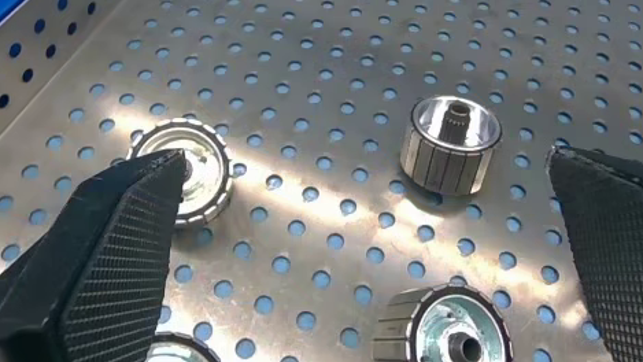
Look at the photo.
Operator: With the wrist camera held in place, toward which side should the metal roller be moved to centre it horizontally in the image?
Robot: left
Operator: Does the metal roller measure over 2 centimetres across? Return a boolean.
Robot: True
